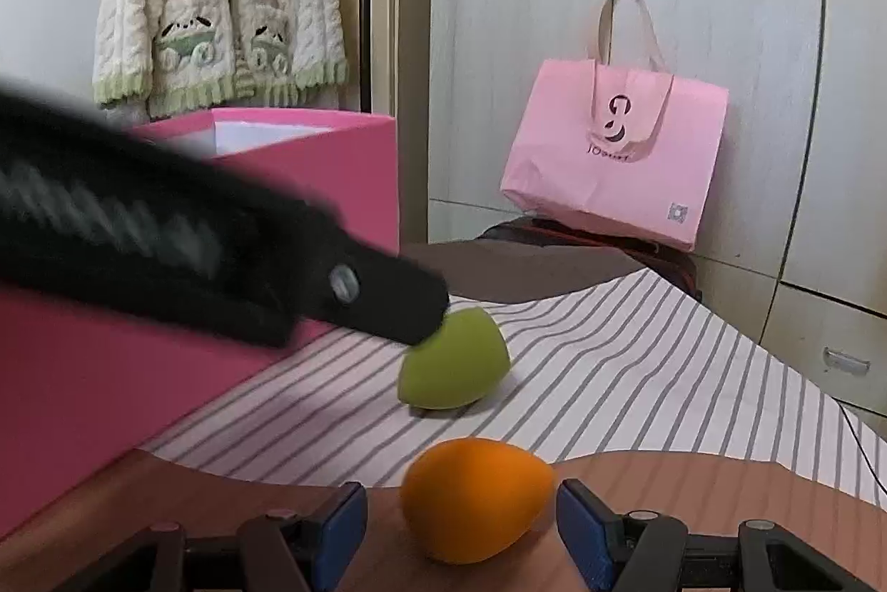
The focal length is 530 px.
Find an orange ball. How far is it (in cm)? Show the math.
Position in the image: (470, 495)
Opposite edges: (412, 533), (535, 456)
Size in pixels = √((535 − 412)² + (533 − 456)²) = 145 px
Real size ≈ 4.5 cm
Depth = focal length × real size ÷ size in pixels = 530 × 4.5 ÷ 145 = 16.4 cm
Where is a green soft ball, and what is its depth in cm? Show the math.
Position in the image: (458, 366)
Opposite edges: (411, 405), (497, 328)
Size in pixels = √((497 − 411)² + (405 − 328)²) = 115 px
Real size ≈ 4.9 cm
Depth = focal length × real size ÷ size in pixels = 530 × 4.9 ÷ 115 = 22.6 cm
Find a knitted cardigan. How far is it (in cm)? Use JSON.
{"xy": [208, 15], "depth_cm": 77.2}
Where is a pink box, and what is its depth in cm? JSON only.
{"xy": [61, 385], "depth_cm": 16.3}
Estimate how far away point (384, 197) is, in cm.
28.6
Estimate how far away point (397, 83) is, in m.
1.083
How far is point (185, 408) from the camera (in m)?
0.221
